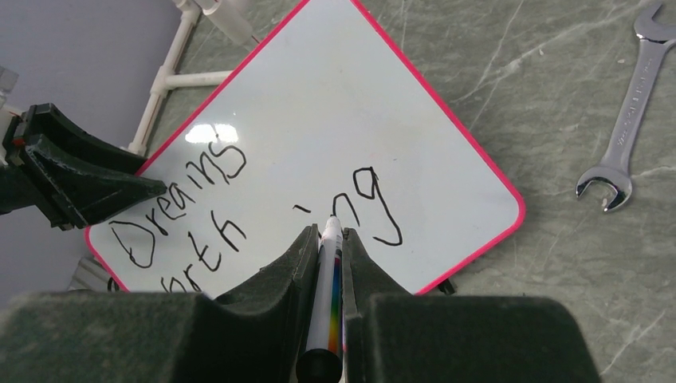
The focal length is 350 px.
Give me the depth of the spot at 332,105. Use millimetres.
341
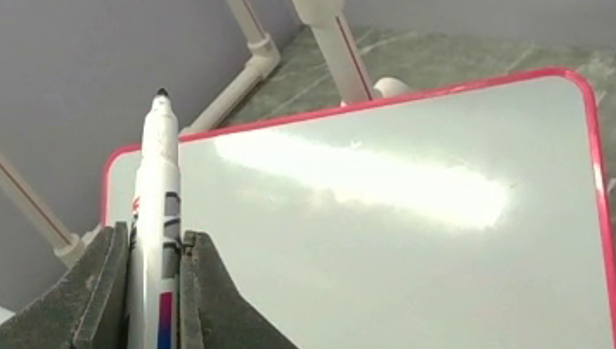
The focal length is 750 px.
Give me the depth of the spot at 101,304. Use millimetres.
100
